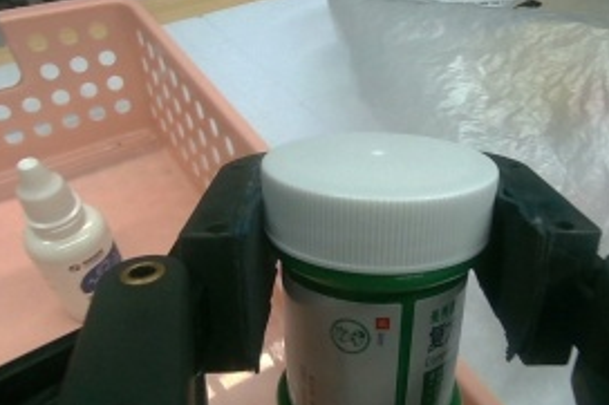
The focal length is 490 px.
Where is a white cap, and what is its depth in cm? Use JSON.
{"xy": [379, 195], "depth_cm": 6.5}
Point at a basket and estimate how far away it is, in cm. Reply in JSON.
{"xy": [115, 110], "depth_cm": 29.1}
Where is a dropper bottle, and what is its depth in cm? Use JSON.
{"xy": [70, 240], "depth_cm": 18.6}
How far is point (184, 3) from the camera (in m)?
0.457
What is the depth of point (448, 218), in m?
0.067
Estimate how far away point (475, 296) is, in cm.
25.0
